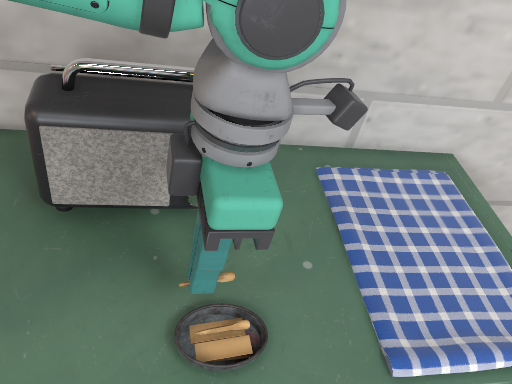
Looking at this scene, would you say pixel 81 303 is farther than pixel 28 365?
Yes

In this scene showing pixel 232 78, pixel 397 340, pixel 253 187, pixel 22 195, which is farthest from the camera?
pixel 22 195

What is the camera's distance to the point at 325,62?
63.3 cm

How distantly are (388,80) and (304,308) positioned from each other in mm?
370

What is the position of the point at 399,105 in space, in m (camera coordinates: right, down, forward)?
(0.226, -0.136, 0.706)

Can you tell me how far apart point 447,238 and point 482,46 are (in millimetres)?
286

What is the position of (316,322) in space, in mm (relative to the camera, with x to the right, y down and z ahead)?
(67, 144, 495)

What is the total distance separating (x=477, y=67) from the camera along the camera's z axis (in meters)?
0.678

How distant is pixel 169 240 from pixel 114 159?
0.397 feet

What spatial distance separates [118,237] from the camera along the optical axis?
52.9 centimetres

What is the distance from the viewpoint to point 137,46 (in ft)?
1.887

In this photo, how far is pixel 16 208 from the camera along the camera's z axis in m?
0.533

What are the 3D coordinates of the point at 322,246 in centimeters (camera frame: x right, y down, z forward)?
(8.6, 7.0, 57.9)

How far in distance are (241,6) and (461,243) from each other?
0.527 metres

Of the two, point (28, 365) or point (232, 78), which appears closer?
point (232, 78)

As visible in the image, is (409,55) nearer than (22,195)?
No

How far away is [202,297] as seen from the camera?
49.2 centimetres

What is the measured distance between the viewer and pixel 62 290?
467 mm

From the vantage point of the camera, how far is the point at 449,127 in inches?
29.71

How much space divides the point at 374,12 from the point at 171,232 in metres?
0.389

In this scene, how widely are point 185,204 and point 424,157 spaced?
44.6 cm

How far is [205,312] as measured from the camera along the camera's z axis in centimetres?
46.9

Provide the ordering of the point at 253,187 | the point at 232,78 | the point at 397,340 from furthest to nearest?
the point at 397,340, the point at 253,187, the point at 232,78
